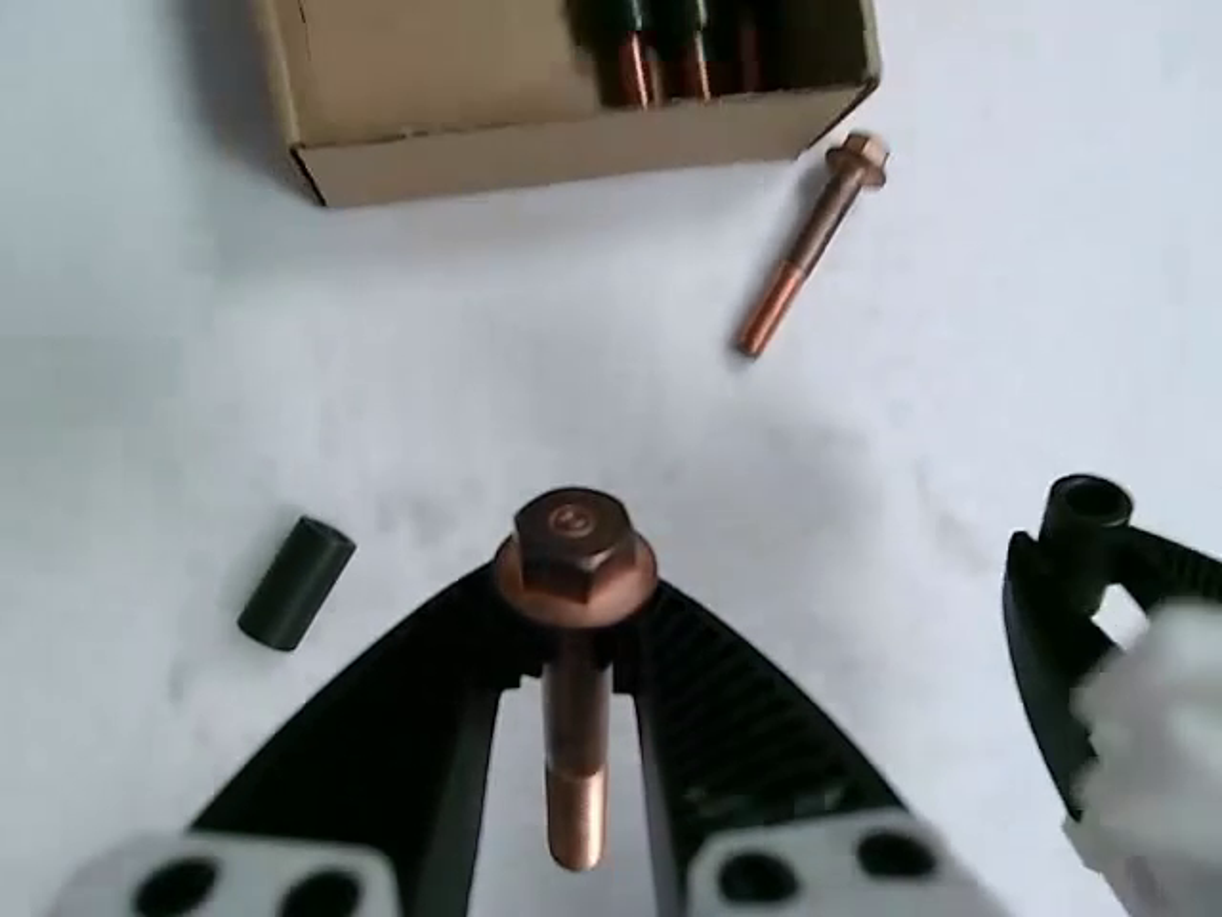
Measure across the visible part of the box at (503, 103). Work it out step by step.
Real span ≈ 14.8 cm
Endpoints: (275, 103), (858, 103)
Apparent span = 858 - 275 = 583 px
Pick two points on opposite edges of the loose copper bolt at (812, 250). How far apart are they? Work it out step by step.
Real span ≈ 7.2 cm
Endpoints: (761, 353), (872, 133)
Apparent span = √((872 - 761)² + (353 - 133)²) = 246 px
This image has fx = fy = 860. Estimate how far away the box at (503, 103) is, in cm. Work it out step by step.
Distance from the camera = focal length · real span / apparent span = 860 · 14.8 / 583 = 21.8 cm
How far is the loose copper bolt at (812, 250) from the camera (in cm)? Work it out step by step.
Distance from the camera = focal length · real span / apparent span = 860 · 7.2 / 246 = 25.2 cm
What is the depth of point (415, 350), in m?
0.257
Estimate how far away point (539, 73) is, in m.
0.258
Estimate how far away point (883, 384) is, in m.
0.279
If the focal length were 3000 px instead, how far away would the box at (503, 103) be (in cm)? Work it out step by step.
Distance from the camera = focal length · real span / apparent span = 3000 · 14.8 / 583 = 76.2 cm
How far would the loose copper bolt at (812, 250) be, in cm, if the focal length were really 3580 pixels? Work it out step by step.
Distance from the camera = focal length · real span / apparent span = 3580 · 7.2 / 246 = 104.8 cm
